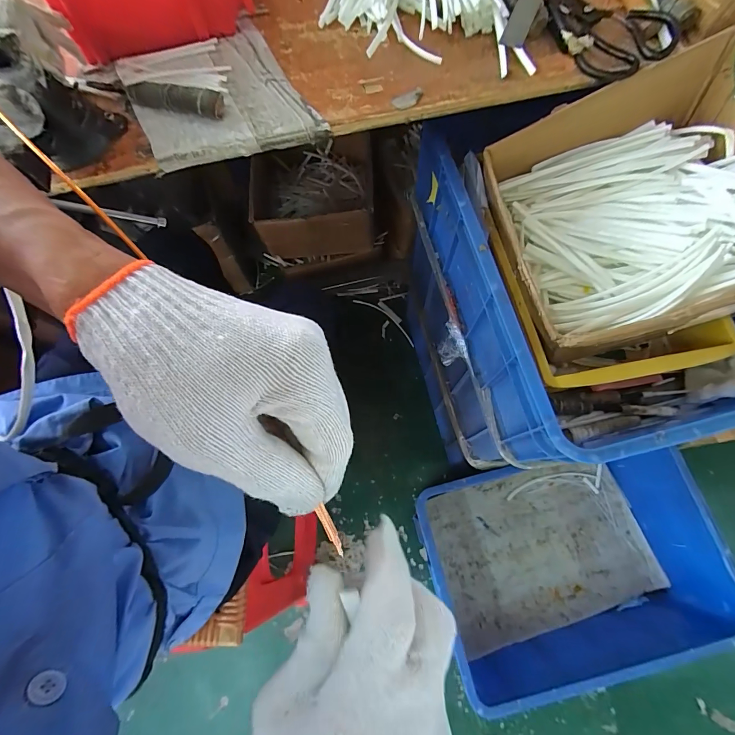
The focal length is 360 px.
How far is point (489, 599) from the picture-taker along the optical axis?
953 millimetres

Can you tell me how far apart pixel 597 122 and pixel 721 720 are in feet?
4.603

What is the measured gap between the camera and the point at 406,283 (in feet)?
3.886

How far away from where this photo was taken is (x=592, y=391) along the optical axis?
1.927 ft

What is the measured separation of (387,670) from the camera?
15.2cm

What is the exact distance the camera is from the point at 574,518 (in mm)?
1013

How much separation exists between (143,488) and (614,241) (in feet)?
2.303

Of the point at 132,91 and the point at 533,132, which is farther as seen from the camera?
the point at 533,132

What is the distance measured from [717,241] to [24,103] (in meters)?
0.784

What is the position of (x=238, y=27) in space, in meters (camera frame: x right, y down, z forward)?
(-0.179, -0.474, 0.506)

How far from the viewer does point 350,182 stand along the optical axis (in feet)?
3.510

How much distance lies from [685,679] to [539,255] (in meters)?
1.156

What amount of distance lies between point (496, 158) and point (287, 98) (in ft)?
1.024

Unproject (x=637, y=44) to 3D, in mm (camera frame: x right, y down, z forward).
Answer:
(378, -453, 508)

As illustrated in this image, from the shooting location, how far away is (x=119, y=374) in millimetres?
141

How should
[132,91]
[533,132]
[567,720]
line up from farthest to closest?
[567,720] → [533,132] → [132,91]

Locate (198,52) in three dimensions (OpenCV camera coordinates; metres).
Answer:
(-0.228, -0.424, 0.488)

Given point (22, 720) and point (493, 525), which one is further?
point (493, 525)

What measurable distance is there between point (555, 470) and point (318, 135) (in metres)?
1.015

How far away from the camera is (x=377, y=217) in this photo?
1046 mm

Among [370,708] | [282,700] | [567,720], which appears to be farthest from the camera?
[567,720]

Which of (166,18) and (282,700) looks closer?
(282,700)

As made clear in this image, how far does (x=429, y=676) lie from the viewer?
161mm
